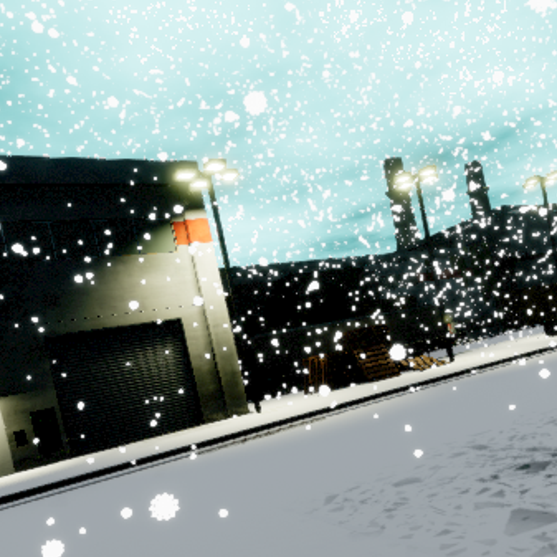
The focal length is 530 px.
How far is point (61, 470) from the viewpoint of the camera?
15.9 m

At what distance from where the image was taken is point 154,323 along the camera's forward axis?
22291mm

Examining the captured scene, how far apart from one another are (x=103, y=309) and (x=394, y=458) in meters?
15.5

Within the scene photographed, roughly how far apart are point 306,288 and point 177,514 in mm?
30749

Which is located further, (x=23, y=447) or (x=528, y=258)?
(x=528, y=258)

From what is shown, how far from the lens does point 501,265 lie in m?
66.2

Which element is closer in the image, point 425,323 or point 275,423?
point 275,423

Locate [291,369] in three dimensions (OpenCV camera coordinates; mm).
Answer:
(901, 5627, 31659)

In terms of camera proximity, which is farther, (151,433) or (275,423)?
(151,433)

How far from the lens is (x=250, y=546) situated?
589 centimetres

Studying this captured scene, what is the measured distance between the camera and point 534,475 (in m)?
5.99

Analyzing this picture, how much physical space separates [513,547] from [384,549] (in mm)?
1272

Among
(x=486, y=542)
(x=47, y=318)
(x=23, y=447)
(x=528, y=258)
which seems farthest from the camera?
(x=528, y=258)

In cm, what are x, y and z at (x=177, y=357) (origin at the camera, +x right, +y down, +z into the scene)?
(-406, 346, 2256)

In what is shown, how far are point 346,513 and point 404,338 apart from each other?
3075cm

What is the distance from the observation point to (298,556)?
519cm

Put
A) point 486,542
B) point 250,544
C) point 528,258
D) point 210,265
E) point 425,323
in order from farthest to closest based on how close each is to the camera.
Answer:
1. point 528,258
2. point 425,323
3. point 210,265
4. point 250,544
5. point 486,542

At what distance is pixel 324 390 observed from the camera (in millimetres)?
3791

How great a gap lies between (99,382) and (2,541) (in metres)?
12.0

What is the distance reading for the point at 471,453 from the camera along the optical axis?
779cm

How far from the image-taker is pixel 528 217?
69432mm

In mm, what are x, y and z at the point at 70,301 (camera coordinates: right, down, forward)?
(-7547, 1095, 21131)

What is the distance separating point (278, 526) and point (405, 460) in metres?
2.91
